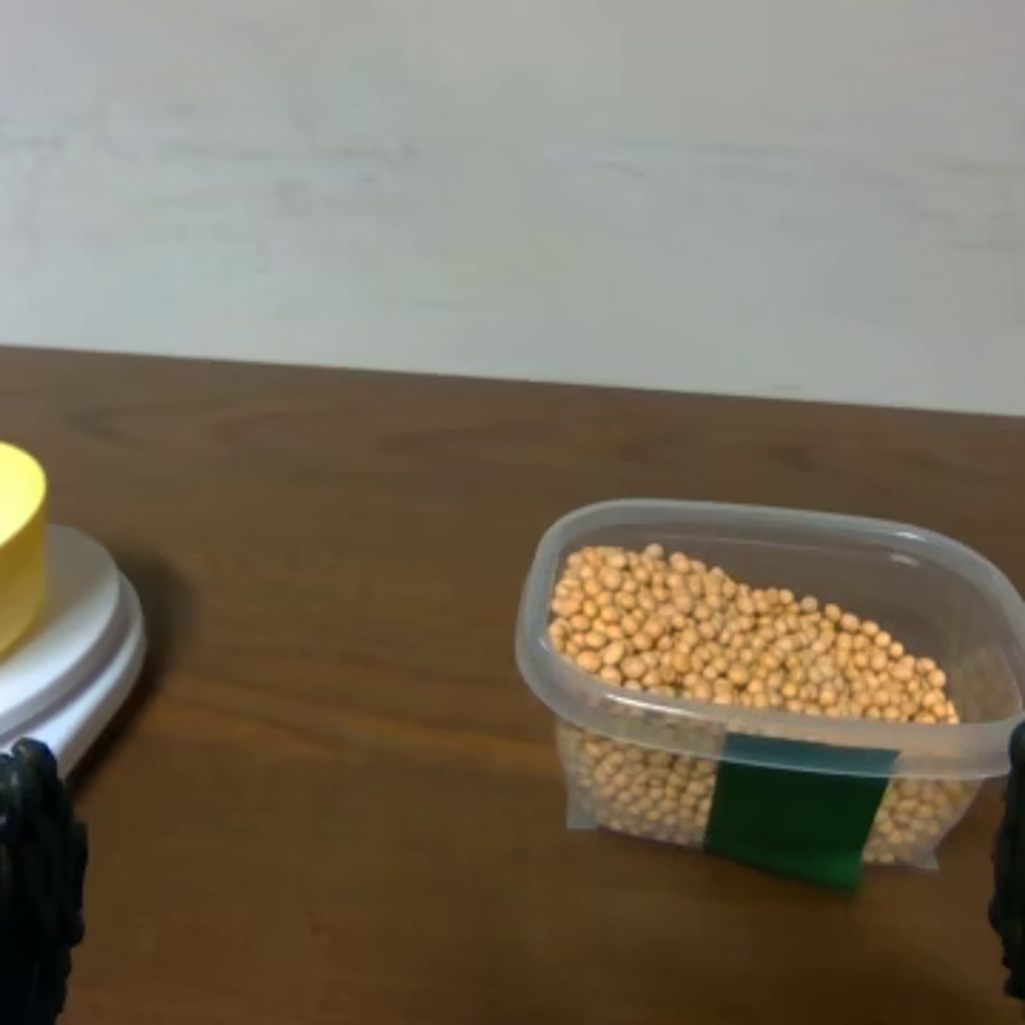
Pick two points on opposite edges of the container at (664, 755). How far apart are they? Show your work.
Physical span: about 12.0 cm
Edges: (759, 860), (812, 514)
Apparent span = sqrt((812 - 759)^2 + (860 - 514)^2) = 350 px
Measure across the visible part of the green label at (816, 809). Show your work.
Physical span: about 4.5 cm
Edges: (717, 790), (873, 821)
Apparent span = sqrt((873 - 717)^2 + (821 - 790)^2) = 159 px
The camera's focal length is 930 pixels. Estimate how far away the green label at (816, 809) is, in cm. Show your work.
Distance from the camera = focal length * physical span / apparent span = 930 * 4.5 / 159 = 26.3 cm
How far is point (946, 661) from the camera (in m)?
0.307
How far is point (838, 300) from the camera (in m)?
0.563
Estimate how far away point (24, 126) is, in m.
0.571
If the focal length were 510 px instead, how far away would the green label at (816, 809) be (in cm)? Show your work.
Distance from the camera = focal length * physical span / apparent span = 510 * 4.5 / 159 = 14.4 cm
